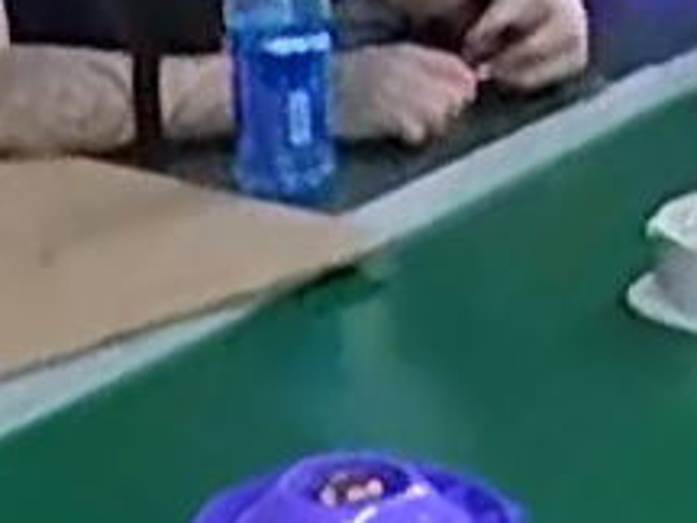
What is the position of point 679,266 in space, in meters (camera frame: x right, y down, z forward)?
(0.182, 0.003, 1.158)

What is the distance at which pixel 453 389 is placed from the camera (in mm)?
1558

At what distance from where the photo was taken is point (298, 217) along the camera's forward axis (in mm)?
1344

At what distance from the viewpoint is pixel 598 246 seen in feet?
4.421

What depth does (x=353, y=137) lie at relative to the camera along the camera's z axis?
1.493m

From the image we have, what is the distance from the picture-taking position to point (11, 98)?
1469 mm

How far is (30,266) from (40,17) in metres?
0.435

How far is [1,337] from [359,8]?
635 millimetres

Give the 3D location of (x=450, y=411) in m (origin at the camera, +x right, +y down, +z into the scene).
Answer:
(0.077, 0.114, 1.577)

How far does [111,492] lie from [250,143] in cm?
29.7

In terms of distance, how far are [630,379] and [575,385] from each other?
100mm

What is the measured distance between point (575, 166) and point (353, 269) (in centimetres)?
15.7

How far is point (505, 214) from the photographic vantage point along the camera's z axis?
1.416 metres

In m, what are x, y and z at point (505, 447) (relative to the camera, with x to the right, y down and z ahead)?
(0.116, 0.138, 1.541)

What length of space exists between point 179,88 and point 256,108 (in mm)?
136

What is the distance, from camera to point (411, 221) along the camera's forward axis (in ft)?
4.343

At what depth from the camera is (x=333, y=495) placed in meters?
0.794

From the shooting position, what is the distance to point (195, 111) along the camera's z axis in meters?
1.468
